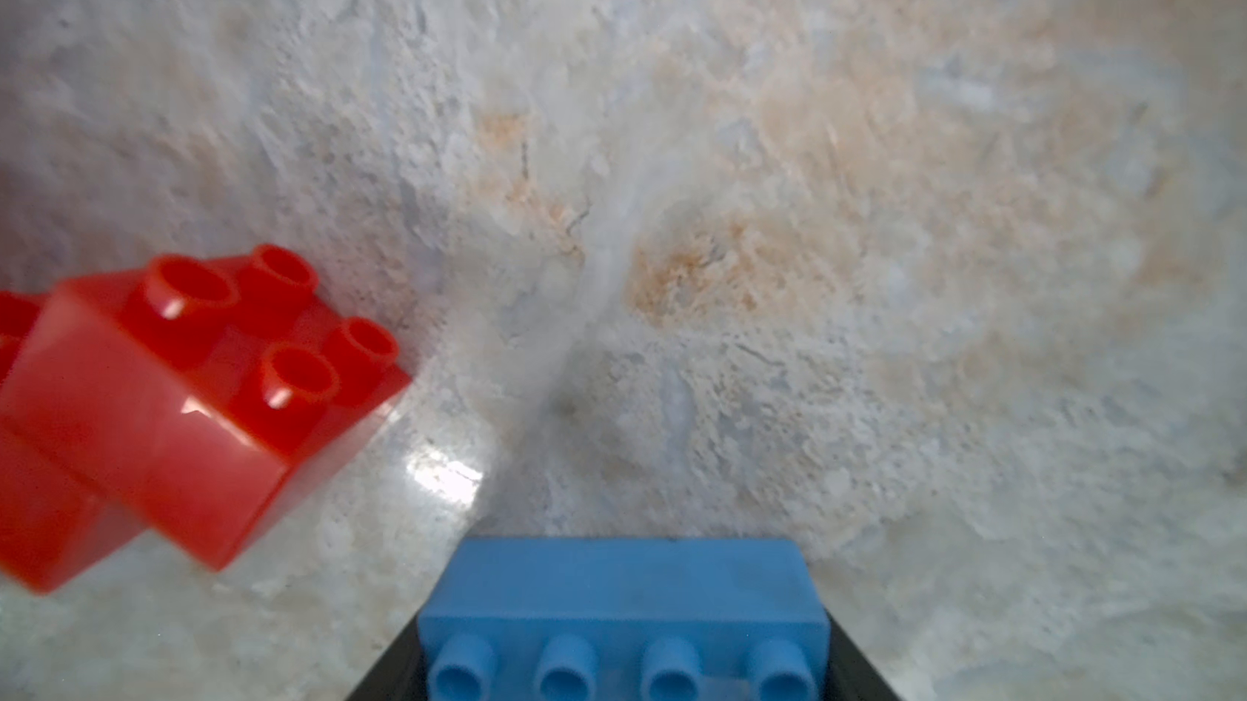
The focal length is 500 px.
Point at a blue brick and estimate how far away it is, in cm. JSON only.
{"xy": [620, 656], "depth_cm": 7.5}
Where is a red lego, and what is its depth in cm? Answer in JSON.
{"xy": [190, 379], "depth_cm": 5.9}
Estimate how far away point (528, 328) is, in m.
0.087
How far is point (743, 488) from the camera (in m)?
0.093
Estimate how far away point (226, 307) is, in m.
0.064
